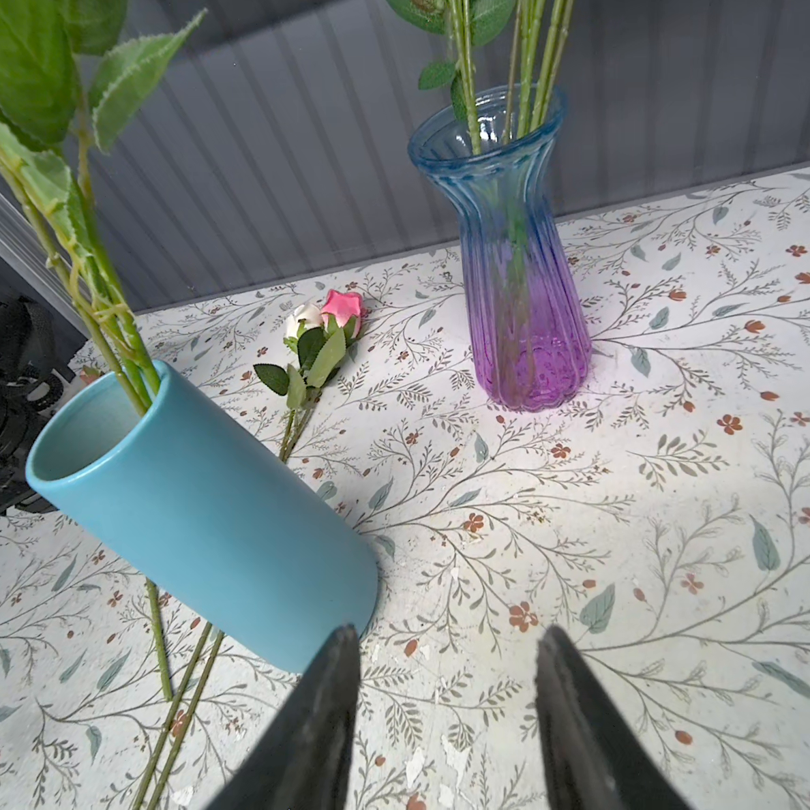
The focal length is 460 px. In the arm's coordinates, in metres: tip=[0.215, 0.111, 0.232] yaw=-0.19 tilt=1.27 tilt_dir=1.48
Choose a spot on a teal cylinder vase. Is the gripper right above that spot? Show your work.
Teal cylinder vase: pixel (169, 481)
Where the gripper would land: (563, 792)
Error right in the image ≈ -0.135 m
Error up in the image ≈ 0.086 m
Image right, in the arm's axes = (cos(yaw), sin(yaw)) = (cos(-0.19), sin(-0.19)) = (0.982, -0.189)
Image up, in the arm's axes = (-sin(yaw), cos(yaw)) = (0.189, 0.982)
Move = error right × image right + error up × image up = -0.135 × (0.982, -0.189) + 0.086 × (0.189, 0.982) = (-0.116, 0.110) m
New position = tip + move = (0.215, 0.111) + (-0.116, 0.110) = (0.099, 0.221) m
Length of the move = √((-0.116)² + 0.110²) = 0.160 m
Lined up (within 0.02 m)? 0.160 ≥ 0.02, so no
